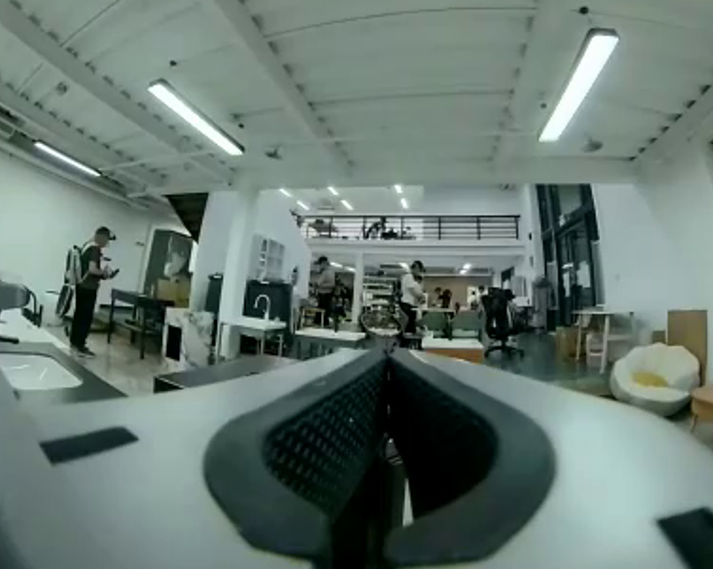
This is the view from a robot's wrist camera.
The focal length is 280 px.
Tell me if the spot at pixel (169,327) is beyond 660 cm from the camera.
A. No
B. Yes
A. No
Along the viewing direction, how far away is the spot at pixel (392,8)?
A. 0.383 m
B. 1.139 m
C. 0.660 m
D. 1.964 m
B. 1.139 m
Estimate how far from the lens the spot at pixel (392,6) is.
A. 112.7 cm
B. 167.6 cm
A. 112.7 cm
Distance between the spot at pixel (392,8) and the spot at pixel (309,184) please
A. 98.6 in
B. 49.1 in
A. 98.6 in
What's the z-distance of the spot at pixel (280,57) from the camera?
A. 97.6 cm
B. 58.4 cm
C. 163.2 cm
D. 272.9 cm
C. 163.2 cm
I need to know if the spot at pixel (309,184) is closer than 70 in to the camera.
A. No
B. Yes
A. No
